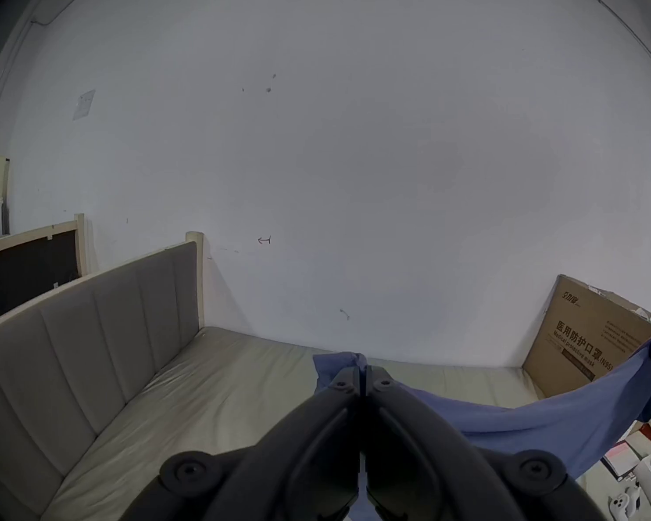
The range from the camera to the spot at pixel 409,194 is 79.3 cm.
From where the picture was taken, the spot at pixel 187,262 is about 81.5 cm away.
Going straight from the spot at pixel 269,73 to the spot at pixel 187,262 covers 73.7 cm.
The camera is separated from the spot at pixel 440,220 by 80.0 cm.
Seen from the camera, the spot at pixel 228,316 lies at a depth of 97.6 cm.
